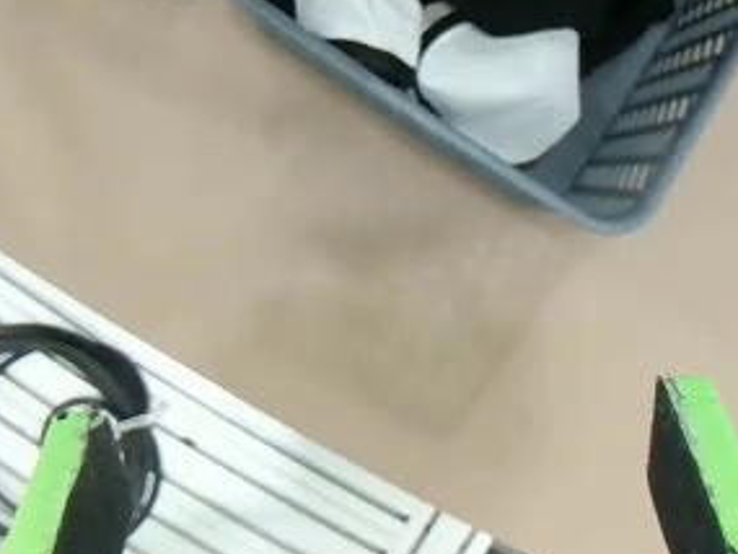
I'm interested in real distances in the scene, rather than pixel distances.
Input: Can you estimate how far the spot at (635, 94) is from the spot at (322, 267)?
Output: 19.1 centimeters
Input: Can you estimate how far the spot at (622, 254) is from the spot at (86, 55)?
Output: 31.2 centimeters
Input: Can you estimate how far the spot at (464, 322) is from the spot at (400, 244)?
Output: 5.4 centimeters
Input: What is the distance between the camera and the spot at (635, 94)?
Output: 48.3 centimeters
Input: Find the distance between the spot at (322, 267) and the camera.
Output: 49.8 centimeters
Input: Is the spot at (379, 166) at less than 80 centimeters from the camera?
Output: yes
Input: what depth is the spot at (86, 55) at
Output: 48.7 centimeters
